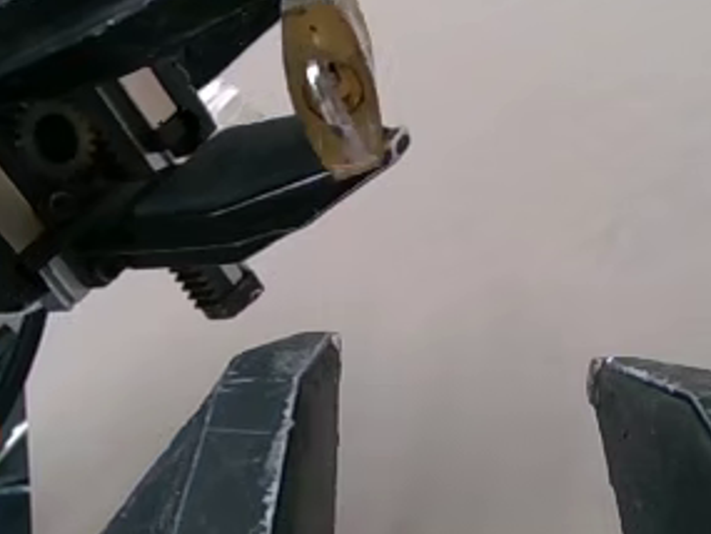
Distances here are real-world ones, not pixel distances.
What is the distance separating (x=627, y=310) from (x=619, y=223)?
4.0cm

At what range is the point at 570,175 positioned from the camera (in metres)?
0.33

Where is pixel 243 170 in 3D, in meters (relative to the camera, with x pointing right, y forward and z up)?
(-0.019, 0.166, 0.016)

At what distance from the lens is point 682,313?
25.4 centimetres

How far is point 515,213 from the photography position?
13.07 inches

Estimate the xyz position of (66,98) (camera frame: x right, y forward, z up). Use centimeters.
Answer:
(-4.8, 16.6, 2.8)

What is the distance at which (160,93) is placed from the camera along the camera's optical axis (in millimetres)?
181

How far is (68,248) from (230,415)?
10.6cm

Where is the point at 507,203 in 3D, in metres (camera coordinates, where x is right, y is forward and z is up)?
(0.052, 0.340, 0.022)

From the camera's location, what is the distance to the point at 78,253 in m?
0.17

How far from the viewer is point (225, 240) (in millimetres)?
164

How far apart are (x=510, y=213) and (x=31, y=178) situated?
0.20 metres

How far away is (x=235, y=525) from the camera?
0.214 ft

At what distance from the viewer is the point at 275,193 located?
0.15 metres

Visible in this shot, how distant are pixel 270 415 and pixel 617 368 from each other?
41 millimetres

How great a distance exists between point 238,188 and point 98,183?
0.03 metres

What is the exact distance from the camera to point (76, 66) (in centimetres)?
14.7
